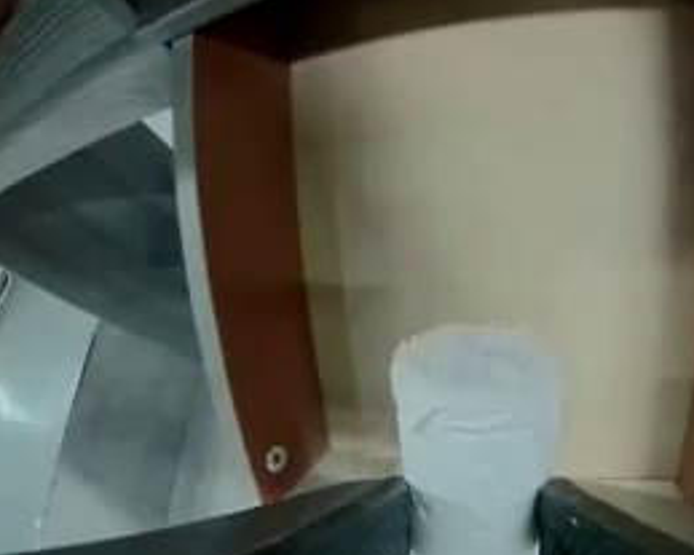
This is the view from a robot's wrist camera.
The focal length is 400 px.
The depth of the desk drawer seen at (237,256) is 7.2 inches.
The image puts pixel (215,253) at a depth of 6.8 inches.
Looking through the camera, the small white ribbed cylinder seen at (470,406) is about 3.4 inches away.
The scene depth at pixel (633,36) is 4.4 inches.
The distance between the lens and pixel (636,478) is 6.0 inches.
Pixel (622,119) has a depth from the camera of 4.9 inches.
